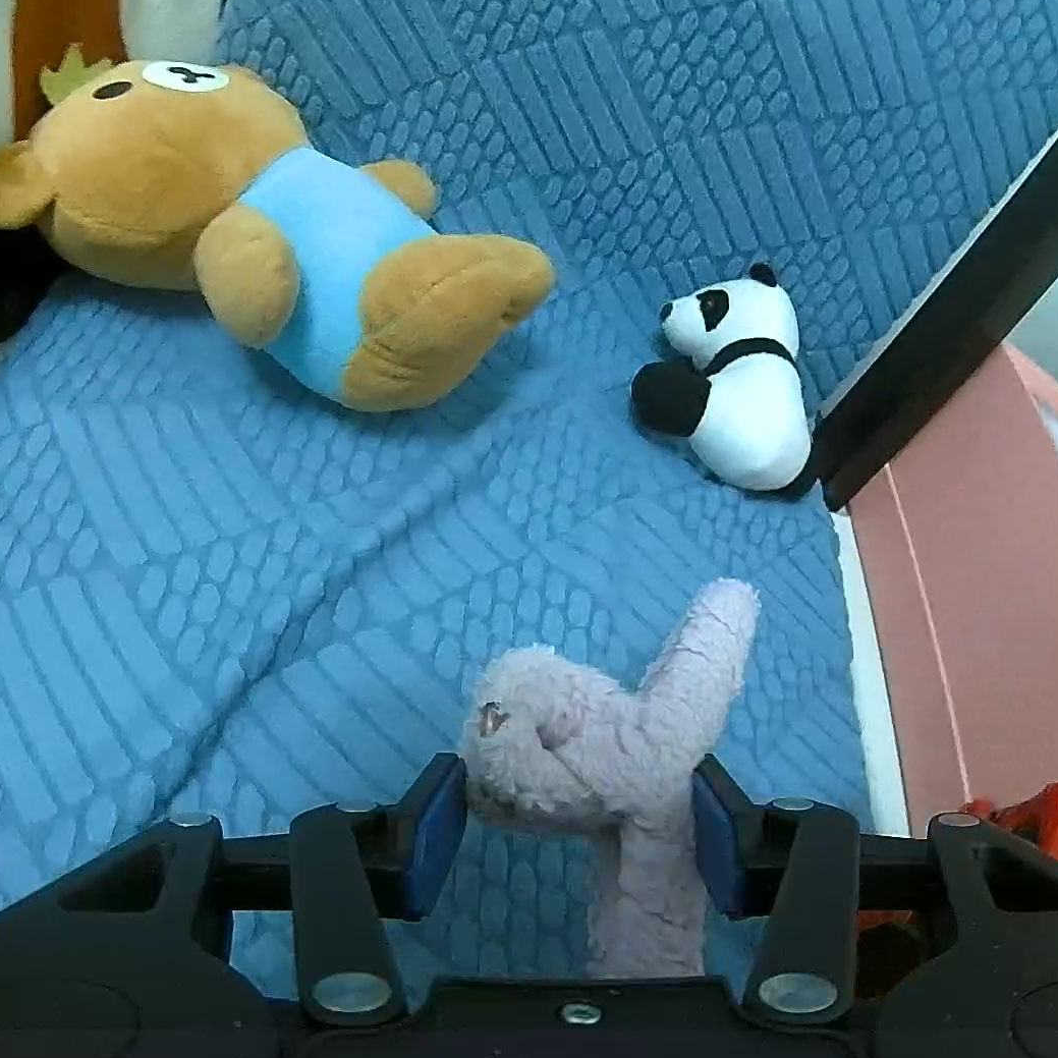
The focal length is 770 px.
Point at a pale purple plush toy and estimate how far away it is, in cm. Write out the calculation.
Location: (603, 730)
Edges: (458, 747), (693, 782)
Apparent size = √((693 - 458)² + (782 - 747)²) = 238 px
Real size ≈ 4.5 cm
Depth = focal length × real size / apparent size = 770 × 4.5 / 238 = 14.6 cm
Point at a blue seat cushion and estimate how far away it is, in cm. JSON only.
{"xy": [123, 578], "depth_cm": 20.0}
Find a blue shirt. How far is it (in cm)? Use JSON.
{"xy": [335, 248], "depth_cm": 22.3}
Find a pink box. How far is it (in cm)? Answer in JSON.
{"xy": [991, 659], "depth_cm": 29.0}
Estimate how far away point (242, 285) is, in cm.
20.2
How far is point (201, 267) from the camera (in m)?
0.207
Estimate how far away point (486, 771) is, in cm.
13.7
